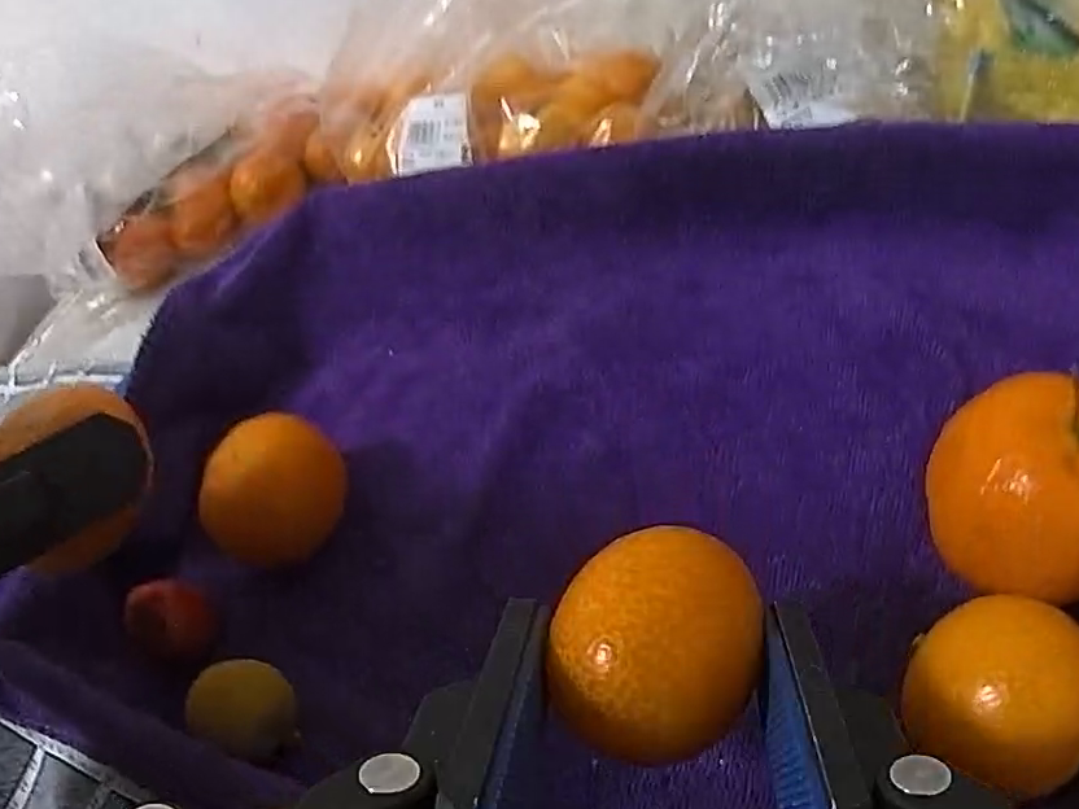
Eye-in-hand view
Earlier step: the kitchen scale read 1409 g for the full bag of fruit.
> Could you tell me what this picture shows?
A gripper has an orange fruit between its jaws above a purple cloth with other fruits on it, and clear plastic bags, some with more orange fruit inside, lie behind.
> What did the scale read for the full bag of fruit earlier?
The scale read 1409 g.
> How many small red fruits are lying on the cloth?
There is one small red fruit on the cloth.
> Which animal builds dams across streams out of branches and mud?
The beaver
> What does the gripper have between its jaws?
It has a round orange fruit between its jaws.
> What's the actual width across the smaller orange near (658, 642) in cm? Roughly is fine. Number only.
3
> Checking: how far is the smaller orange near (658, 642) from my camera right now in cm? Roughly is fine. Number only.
10
